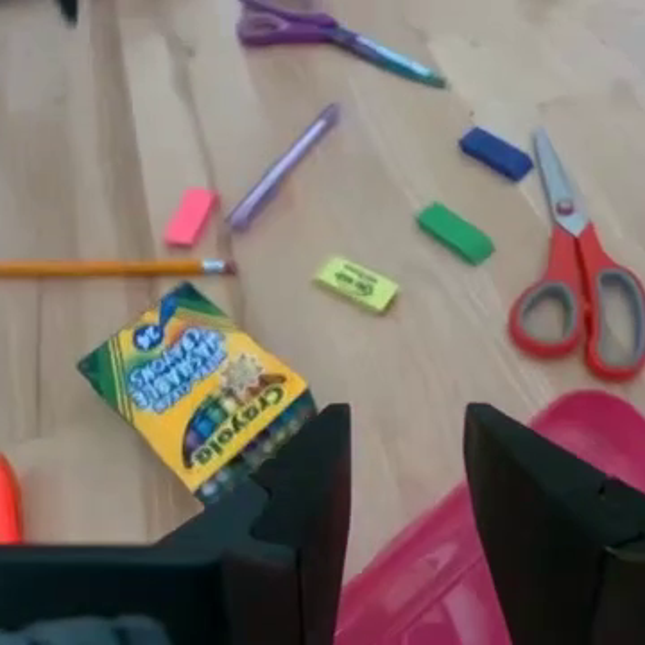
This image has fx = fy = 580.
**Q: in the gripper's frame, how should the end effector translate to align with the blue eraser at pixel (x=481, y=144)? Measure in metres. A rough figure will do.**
right by 0.08; up by 0.03

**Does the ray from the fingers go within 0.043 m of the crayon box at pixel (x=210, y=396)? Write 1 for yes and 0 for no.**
0

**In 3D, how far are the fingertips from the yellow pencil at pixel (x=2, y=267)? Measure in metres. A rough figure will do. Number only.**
0.33

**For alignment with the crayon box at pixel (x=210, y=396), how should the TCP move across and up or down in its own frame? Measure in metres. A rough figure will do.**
left by 0.08; down by 0.07

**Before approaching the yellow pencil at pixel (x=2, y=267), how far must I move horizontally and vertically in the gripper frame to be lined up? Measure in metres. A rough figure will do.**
left by 0.22; down by 0.04

